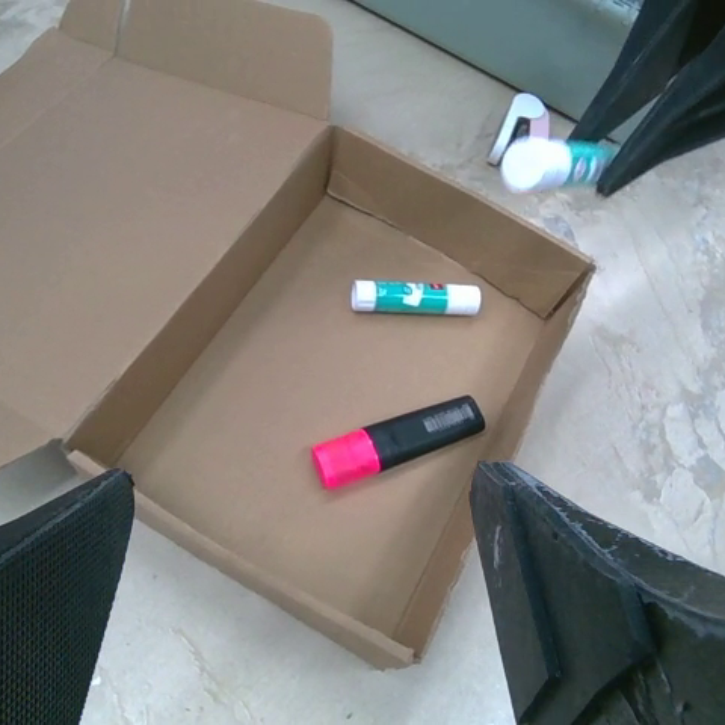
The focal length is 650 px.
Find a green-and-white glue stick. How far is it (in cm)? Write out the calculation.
Position in the image: (419, 298)
Edge pixels: (351, 295), (480, 300)
Apparent size = sqrt((480 - 351)**2 + (300 - 295)**2) = 129 px
True size ~ 8.4 cm
Depth = focal length * true size / apparent size = 650 * 8.4 / 129 = 42.3 cm
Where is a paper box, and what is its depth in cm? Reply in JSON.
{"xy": [71, 278], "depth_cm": 35.0}
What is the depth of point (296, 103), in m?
0.413
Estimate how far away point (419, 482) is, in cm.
37.8
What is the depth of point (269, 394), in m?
0.386
